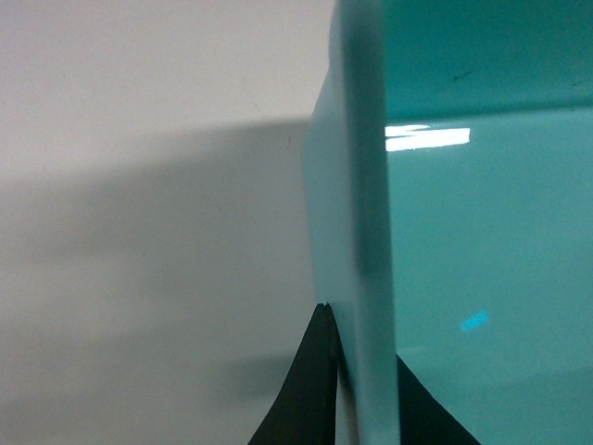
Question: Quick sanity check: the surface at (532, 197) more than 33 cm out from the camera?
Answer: no

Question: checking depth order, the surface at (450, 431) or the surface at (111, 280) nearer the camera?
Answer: the surface at (450, 431)

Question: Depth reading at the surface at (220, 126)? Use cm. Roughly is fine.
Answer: 14 cm

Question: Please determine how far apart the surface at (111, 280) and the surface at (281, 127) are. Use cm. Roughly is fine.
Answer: 8 cm

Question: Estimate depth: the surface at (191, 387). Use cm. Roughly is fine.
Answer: 14 cm

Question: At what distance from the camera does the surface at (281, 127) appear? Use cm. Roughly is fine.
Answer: 14 cm

